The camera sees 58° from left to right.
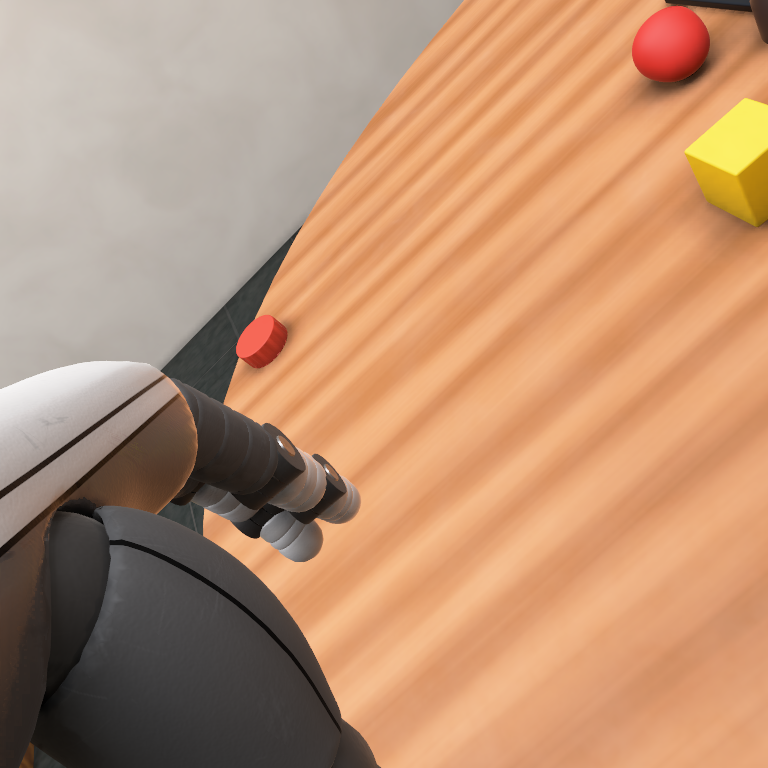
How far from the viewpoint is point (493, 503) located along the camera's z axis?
1.518 ft

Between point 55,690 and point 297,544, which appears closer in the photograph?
point 55,690

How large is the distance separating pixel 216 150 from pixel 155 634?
2.596 meters

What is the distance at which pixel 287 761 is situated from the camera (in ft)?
0.280

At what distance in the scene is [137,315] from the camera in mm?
2660

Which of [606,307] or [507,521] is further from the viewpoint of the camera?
[606,307]

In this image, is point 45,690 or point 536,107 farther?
point 536,107

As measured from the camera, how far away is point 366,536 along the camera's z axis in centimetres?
51.8

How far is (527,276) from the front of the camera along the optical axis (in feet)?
1.843

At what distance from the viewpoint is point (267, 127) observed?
2486 mm

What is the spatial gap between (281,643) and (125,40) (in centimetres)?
251.5

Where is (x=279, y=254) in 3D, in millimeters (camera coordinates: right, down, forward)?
(-408, -505, 2709)

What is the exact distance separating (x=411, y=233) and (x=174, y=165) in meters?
1.989

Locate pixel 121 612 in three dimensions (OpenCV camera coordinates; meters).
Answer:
(-0.029, 0.025, 0.076)

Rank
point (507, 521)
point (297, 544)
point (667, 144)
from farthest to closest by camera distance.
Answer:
point (667, 144), point (507, 521), point (297, 544)

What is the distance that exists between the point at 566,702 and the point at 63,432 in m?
0.347

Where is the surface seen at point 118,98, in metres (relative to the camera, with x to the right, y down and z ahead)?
(-0.867, -0.932, 2.267)

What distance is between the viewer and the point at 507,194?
638mm

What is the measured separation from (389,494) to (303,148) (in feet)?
7.470

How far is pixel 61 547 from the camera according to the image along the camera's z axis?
78 mm

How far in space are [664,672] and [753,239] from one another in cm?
27.6

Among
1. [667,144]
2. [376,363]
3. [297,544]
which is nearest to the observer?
[297,544]

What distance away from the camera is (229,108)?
240.7cm
